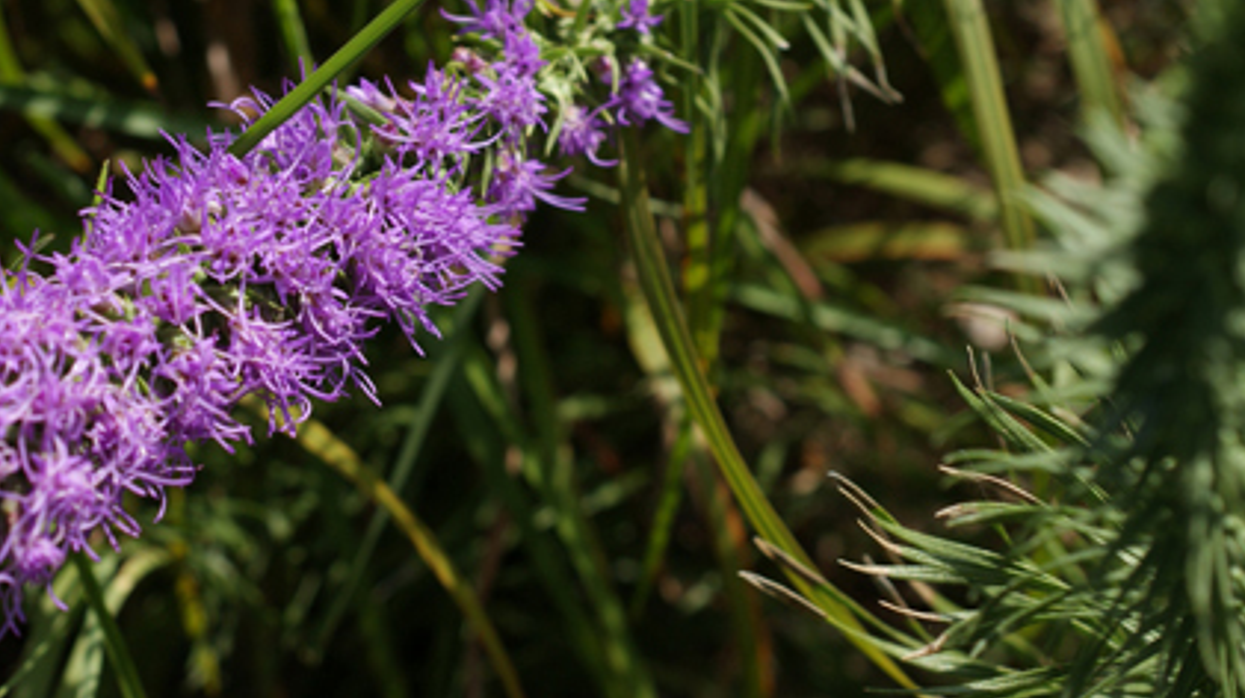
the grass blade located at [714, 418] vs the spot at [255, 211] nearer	the spot at [255, 211]
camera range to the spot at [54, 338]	149 mm
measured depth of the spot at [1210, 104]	116 mm
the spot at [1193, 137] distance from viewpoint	119 mm
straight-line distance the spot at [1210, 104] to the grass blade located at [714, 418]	92 mm
